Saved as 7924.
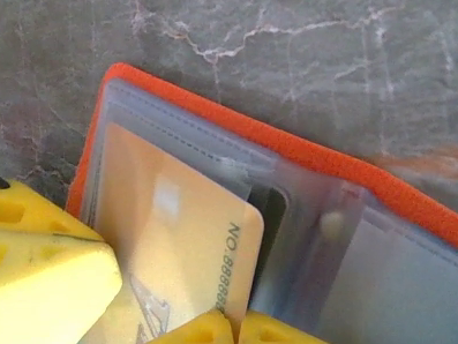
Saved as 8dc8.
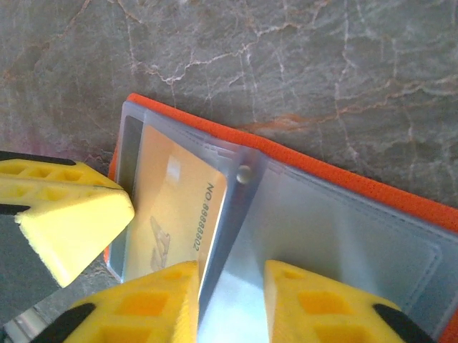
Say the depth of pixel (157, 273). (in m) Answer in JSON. {"result_m": 0.08}
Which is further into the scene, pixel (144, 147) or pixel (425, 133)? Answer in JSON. {"result": "pixel (144, 147)"}
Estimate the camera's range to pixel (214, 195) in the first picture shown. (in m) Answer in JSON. {"result_m": 0.09}
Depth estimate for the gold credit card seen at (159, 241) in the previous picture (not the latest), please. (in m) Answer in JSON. {"result_m": 0.11}
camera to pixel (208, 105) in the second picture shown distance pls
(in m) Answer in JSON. {"result_m": 0.11}
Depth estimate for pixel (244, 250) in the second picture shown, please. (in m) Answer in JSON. {"result_m": 0.10}
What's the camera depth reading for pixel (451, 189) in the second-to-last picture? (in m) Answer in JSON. {"result_m": 0.08}
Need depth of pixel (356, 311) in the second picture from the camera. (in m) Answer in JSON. {"result_m": 0.06}
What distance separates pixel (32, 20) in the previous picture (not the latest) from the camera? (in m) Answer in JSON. {"result_m": 0.14}
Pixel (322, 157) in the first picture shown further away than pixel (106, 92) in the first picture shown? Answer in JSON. {"result": false}
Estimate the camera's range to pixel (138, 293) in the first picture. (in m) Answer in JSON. {"result_m": 0.12}
